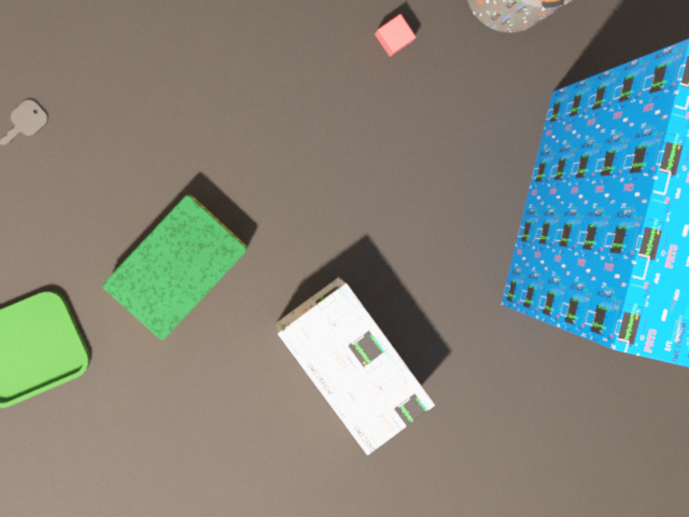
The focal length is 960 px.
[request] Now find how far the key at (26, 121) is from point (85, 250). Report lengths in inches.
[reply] about 4.9 inches
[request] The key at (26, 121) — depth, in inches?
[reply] about 33.1 inches
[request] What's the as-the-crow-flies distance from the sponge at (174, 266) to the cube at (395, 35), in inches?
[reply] about 11.1 inches
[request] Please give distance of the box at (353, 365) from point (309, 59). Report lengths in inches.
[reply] about 11.0 inches
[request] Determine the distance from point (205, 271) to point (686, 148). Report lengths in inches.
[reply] about 16.2 inches
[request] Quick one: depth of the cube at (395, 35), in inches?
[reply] about 33.3 inches
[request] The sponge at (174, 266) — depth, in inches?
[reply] about 32.5 inches
